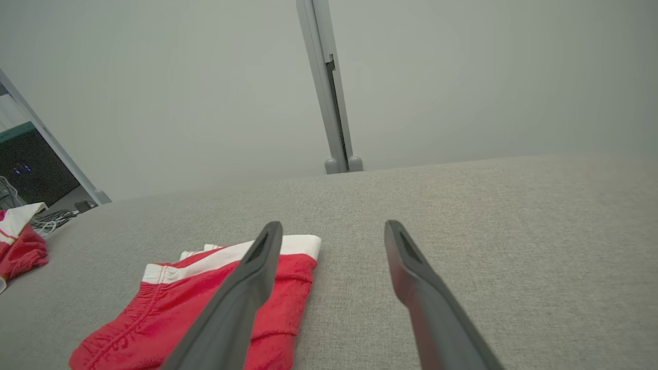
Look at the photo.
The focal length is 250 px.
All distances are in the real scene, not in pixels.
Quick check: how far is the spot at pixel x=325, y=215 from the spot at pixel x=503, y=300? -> 0.198 m
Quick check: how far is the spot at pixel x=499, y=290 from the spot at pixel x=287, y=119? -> 0.643 m
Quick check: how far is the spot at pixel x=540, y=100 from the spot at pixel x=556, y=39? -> 0.128 m
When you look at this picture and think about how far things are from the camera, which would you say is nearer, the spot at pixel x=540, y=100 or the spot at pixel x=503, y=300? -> The spot at pixel x=503, y=300
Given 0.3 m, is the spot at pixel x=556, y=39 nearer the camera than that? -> No
